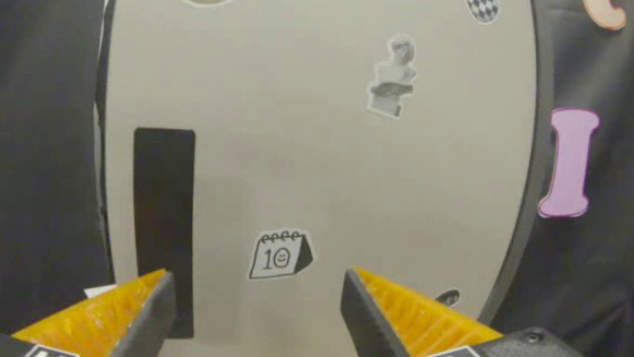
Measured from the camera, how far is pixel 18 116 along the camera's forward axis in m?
0.715

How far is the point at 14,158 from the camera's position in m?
0.728

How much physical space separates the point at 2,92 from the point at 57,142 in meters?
0.244

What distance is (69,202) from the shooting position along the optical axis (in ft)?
2.921

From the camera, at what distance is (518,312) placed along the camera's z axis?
2.768 ft

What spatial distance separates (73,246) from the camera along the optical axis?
918 mm

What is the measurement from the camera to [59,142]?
0.837 m

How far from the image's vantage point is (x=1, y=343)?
0.189 feet

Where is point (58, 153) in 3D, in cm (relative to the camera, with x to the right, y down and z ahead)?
(-74.2, -7.0, 83.9)

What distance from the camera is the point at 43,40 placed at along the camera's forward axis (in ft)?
2.367

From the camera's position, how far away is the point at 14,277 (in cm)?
74.2

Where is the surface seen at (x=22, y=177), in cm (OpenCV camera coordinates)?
(-81.4, 1.8, 75.5)

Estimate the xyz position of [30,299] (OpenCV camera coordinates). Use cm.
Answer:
(-85.0, 46.7, 78.0)

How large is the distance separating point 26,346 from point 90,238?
3.691ft
